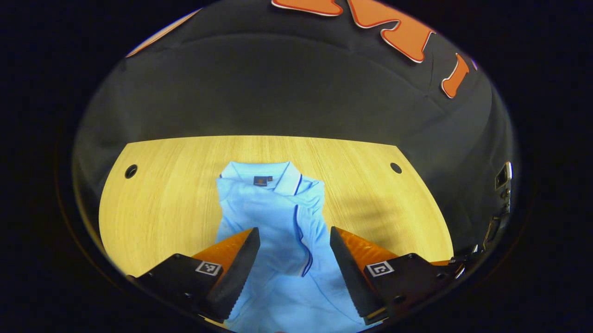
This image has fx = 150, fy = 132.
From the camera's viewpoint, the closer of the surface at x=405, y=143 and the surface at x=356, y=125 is the surface at x=356, y=125.
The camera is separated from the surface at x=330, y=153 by 17.0 inches.
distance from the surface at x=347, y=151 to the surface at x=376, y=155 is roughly 4.8 inches
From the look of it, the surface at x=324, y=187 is 12.7 inches from the camera.
